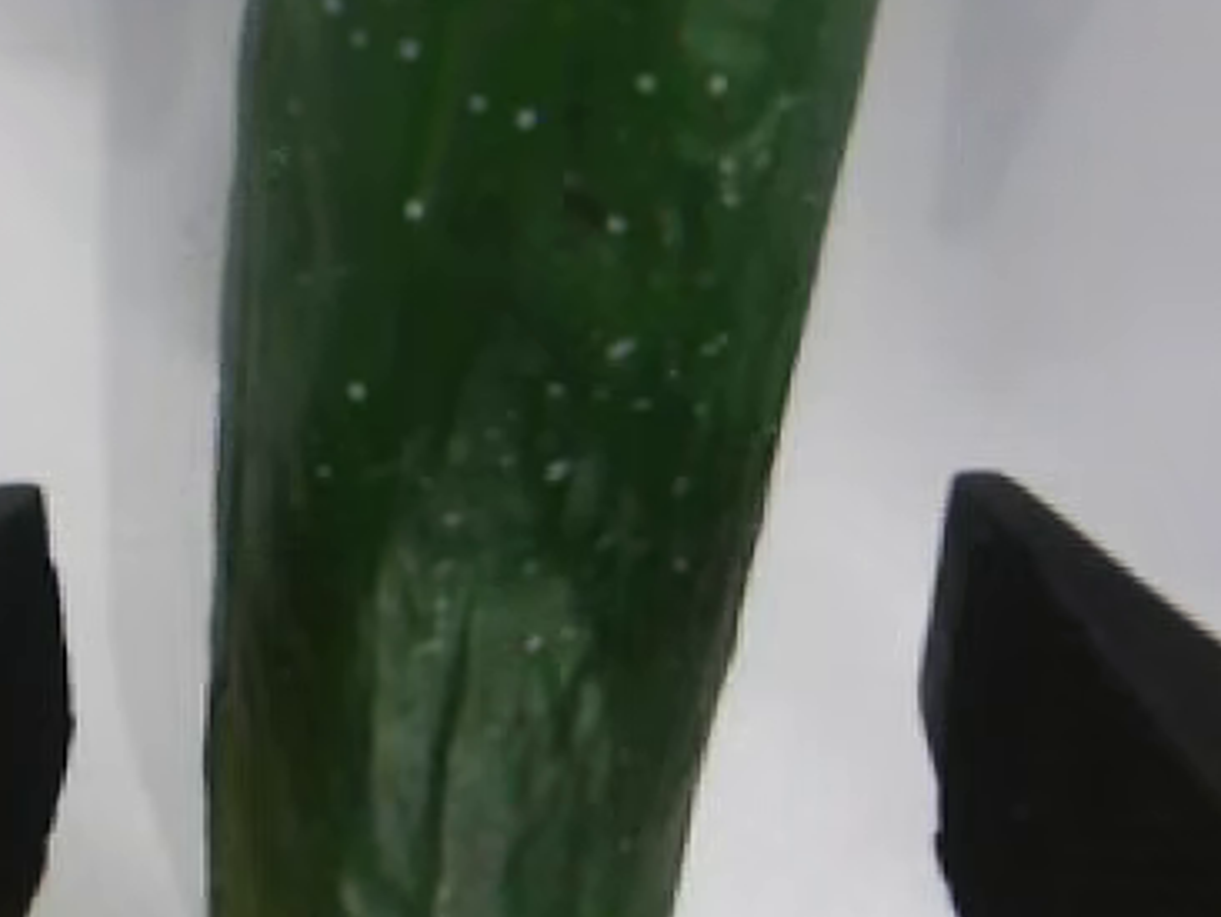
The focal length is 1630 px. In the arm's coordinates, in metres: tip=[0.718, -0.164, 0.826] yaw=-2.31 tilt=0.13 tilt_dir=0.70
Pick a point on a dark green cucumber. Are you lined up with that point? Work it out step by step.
Dark green cucumber: at (558, 278)
Spot straight below the gripper: (485, 592)
Error right in the picture: about 0.006 m
Error up in the picture: about 0.029 m
Picture right, in the arm's axes = (cos(yaw), sin(yaw)) = (cos(-2.31), sin(-2.31)) = (-0.674, -0.739)
Picture up, in the arm's axes = (-sin(yaw), cos(yaw)) = (0.739, -0.674)
Move = error right * picture right + error up * picture up = 0.006 * (-0.674, -0.739) + 0.029 * (0.739, -0.674) = (0.017, -0.024) m
Target = tip + move = (0.718, -0.164) + (0.017, -0.024) = (0.735, -0.188) m
Length of the move = sqrt(0.017^2 + (-0.024)^2) = 0.029 m
Lined up (within 0.02 m)? 0.029 >= 0.02, so no
